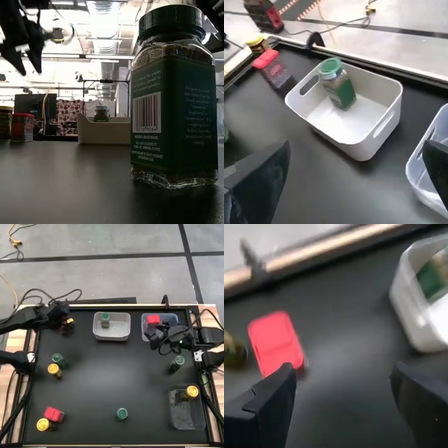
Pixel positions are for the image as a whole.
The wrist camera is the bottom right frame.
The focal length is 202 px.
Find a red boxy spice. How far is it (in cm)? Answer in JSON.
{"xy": [275, 342], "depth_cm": 22.1}
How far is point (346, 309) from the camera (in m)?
0.323
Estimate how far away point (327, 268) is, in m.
0.341
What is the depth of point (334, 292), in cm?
33.0
